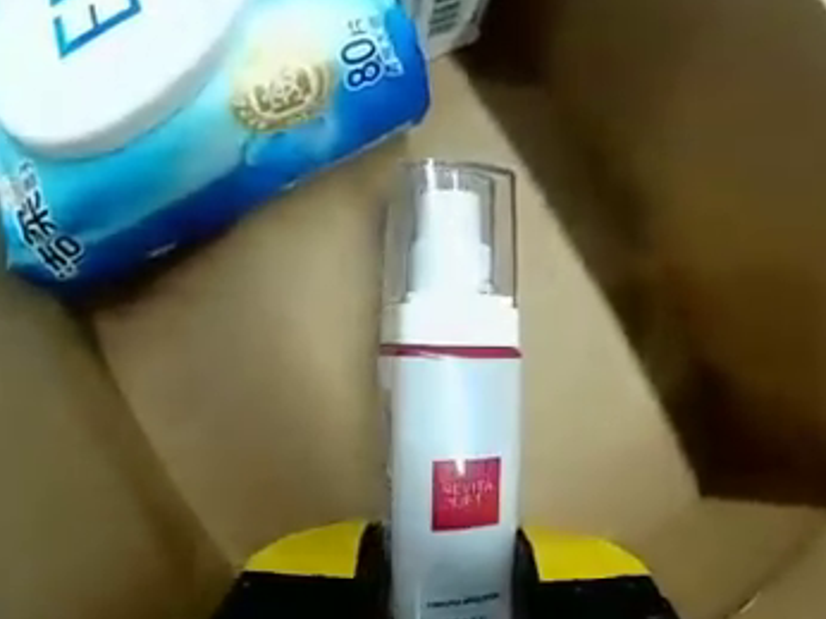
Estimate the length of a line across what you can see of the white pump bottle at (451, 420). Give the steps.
True size ≈ 2.8 cm
Edge pixels: (385, 420), (521, 420)
Apparent size = 521 - 385 = 136 px
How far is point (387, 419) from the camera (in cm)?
10.0
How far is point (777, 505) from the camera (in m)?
0.105
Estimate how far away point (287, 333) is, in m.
0.122
